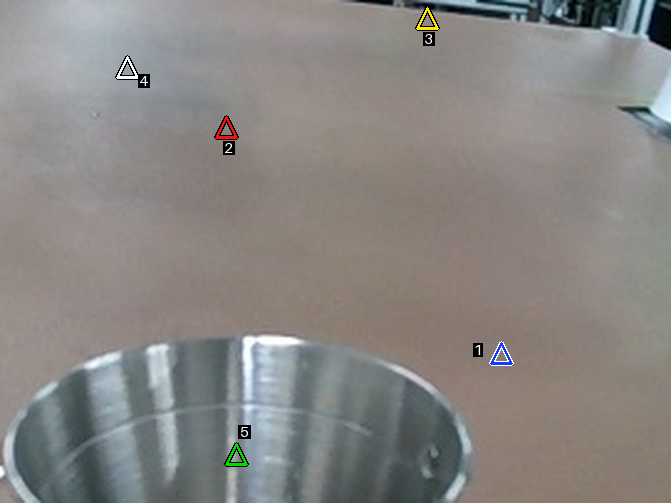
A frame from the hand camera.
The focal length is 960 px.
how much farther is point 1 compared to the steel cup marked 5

about 369 mm

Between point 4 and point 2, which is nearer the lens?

point 2

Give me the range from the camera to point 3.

about 1530 mm

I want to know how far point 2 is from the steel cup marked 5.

about 694 mm

